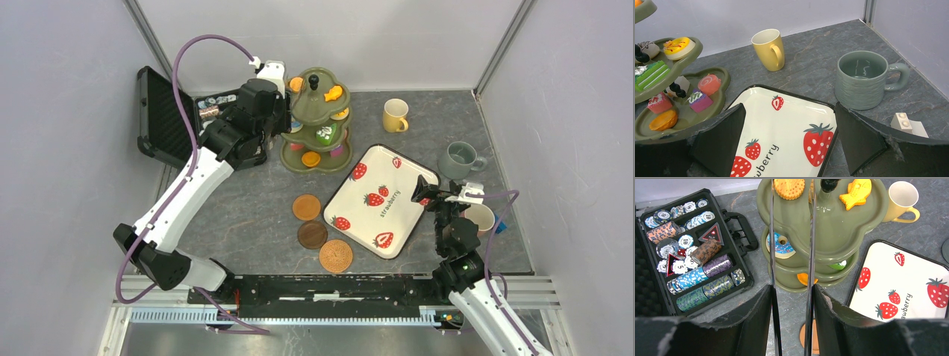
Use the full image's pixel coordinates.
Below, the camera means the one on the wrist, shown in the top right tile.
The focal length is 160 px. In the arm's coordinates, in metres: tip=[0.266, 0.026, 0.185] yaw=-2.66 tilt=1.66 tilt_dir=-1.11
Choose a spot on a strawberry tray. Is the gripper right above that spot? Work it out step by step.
Strawberry tray: pixel (798, 105)
Spot straight below the gripper: (811, 168)
Offset right in the image ≈ -0.018 m
Offset up in the image ≈ 0.140 m
Image right, in the arm's axes = (cos(yaw), sin(yaw)) = (cos(-2.66), sin(-2.66)) = (-0.886, -0.463)
Image up, in the arm's axes = (-sin(yaw), cos(yaw)) = (0.463, -0.886)
Move = offset right * image right + offset up * image up = -0.018 * (-0.886, -0.463) + 0.140 * (0.463, -0.886) = (0.081, -0.116) m
New position = tip + move = (0.266, 0.026) + (0.081, -0.116) = (0.347, -0.090) m
Distance to move = sqrt(0.081^2 + (-0.116)^2) = 0.141 m
Lined up (within 0.02 m)? 0.141 >= 0.02, so no
